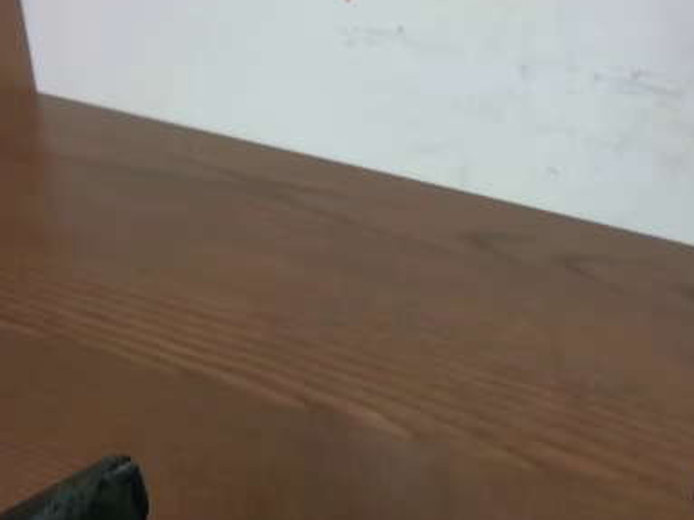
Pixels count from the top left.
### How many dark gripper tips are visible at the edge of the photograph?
One dark gripper tip is visible.

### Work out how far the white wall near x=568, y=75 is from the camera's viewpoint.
53.2 centimeters

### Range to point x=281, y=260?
46.5 centimeters

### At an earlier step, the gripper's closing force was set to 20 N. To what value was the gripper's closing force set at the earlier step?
The closing force was set to 20 N.

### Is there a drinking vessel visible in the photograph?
No, there is not.

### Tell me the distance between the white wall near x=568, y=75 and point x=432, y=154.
15.5 centimeters

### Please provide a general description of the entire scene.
The photograph shows a brown surface with visible wood grain, bordered at the back by a white vertical surface bearing faint marks. A dark object, probably part of the gripper, protrudes into the lower left corner. The brown surface is otherwise clear.

